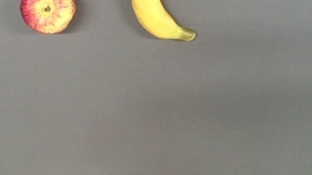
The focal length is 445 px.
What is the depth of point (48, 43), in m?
0.649
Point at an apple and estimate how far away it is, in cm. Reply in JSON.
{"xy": [48, 6], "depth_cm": 58.0}
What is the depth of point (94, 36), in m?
0.645
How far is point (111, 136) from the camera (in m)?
0.666
